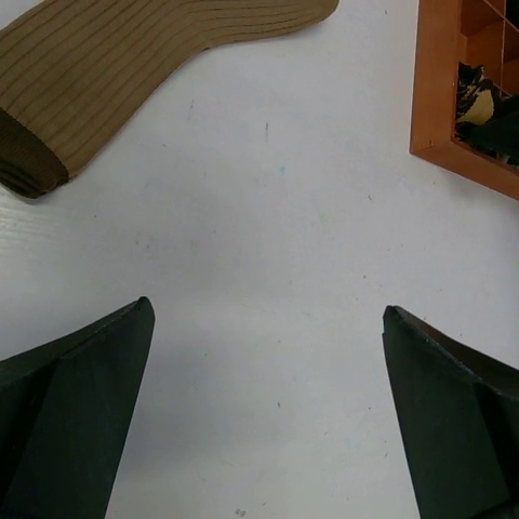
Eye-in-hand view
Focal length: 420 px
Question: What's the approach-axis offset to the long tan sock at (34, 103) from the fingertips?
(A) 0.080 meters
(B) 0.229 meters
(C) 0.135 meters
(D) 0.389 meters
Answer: (C)

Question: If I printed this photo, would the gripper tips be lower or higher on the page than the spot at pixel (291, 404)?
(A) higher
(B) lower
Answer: (A)

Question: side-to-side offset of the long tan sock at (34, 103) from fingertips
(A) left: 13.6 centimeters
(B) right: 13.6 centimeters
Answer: (A)

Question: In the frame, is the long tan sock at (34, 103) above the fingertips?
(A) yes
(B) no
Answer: (A)

